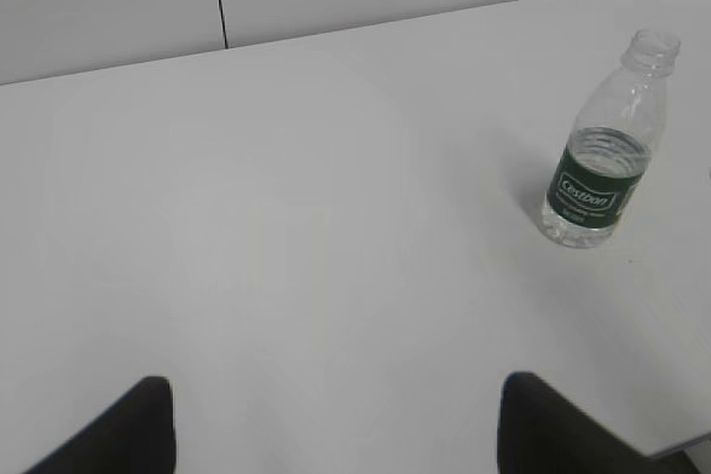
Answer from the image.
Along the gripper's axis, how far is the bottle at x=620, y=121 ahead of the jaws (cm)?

Roughly 31.0 cm ahead of the tips.

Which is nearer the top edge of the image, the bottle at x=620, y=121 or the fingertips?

The bottle at x=620, y=121 is nearer the top of the image than the fingertips.

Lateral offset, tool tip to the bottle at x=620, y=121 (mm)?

Looks like 196 mm to the right.

